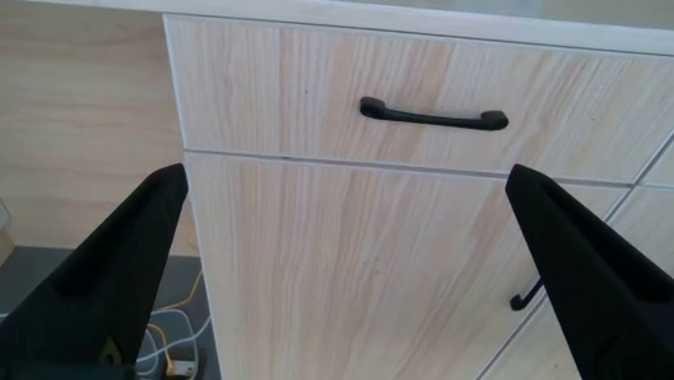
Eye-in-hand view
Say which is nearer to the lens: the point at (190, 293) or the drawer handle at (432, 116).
The drawer handle at (432, 116).
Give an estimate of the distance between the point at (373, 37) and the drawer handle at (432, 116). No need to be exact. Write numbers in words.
Seven centimetres.
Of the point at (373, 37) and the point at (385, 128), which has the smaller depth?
The point at (373, 37).
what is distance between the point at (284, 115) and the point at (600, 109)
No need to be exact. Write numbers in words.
Twenty-five centimetres.
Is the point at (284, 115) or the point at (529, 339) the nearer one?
The point at (284, 115).
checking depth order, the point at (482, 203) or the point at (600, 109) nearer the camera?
The point at (600, 109).
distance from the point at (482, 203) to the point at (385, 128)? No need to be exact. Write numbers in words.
Thirteen centimetres.
